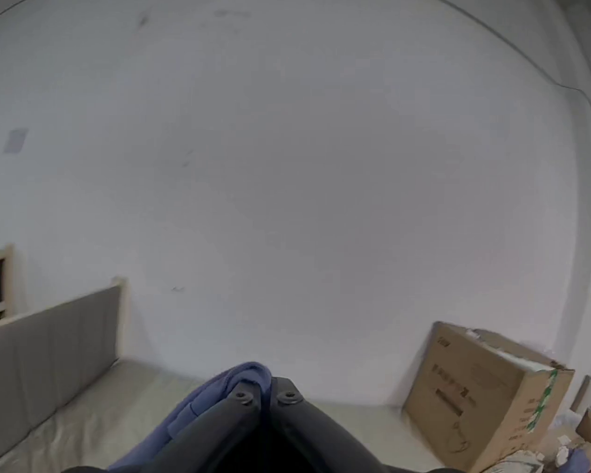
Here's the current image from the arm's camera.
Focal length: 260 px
Need depth of the spot at (333, 236) from the camera. 112.1 centimetres
Camera distance of the spot at (239, 93)? 108.6 centimetres
What's the depth of the spot at (196, 283) in this frame? 106.2 centimetres
How far is the spot at (397, 205) from me, looking through this camera? 114.8 centimetres
depth of the spot at (155, 323) 103.5 centimetres
